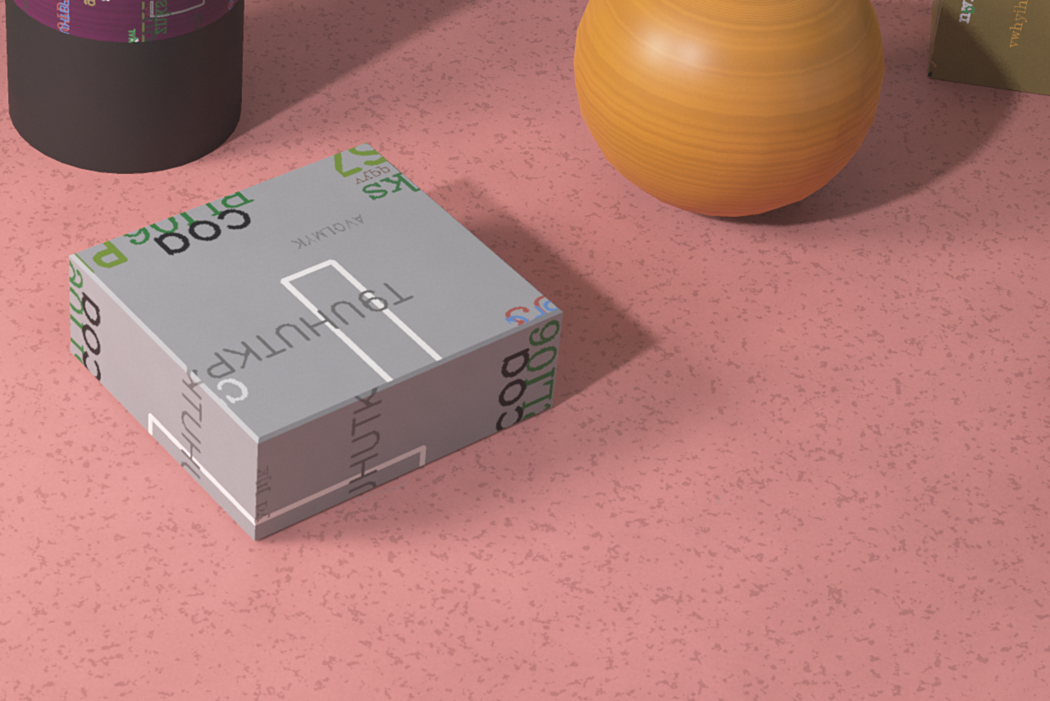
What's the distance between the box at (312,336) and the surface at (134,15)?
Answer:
Approximately 10.9 cm
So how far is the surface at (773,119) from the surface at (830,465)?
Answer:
Approximately 8.6 cm
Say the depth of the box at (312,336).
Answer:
Approximately 68.3 cm
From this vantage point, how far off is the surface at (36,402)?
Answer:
Approximately 70.5 cm
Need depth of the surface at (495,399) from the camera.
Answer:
Approximately 70.1 cm
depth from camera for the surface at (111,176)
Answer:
Approximately 77.2 cm
